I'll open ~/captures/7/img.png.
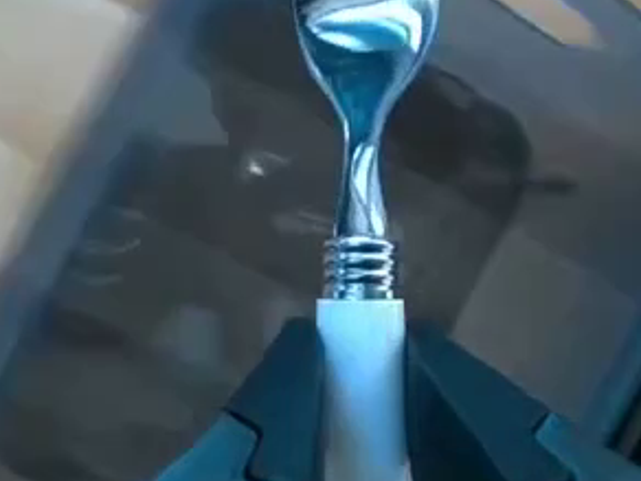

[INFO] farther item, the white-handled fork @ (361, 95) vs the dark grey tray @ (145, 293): dark grey tray
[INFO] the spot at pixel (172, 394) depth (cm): 23.1
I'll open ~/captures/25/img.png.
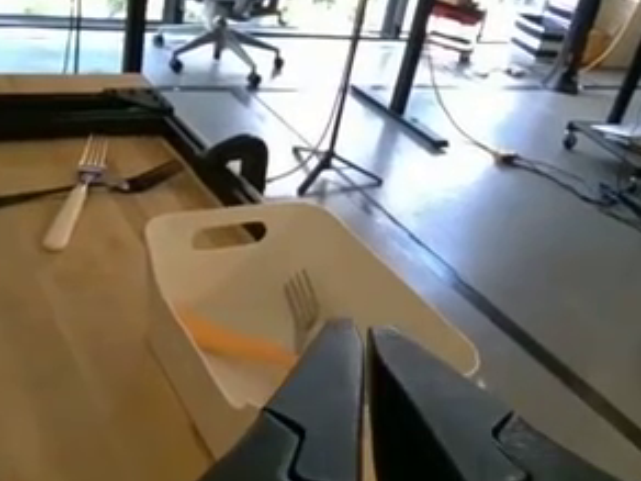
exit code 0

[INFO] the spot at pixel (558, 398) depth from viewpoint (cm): 194.4
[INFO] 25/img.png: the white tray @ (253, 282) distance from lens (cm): 51.3
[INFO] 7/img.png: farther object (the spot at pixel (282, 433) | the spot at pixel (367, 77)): spot at pixel (367, 77)
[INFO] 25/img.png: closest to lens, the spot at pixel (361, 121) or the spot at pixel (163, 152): spot at pixel (163, 152)
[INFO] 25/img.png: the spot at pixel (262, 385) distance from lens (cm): 46.7
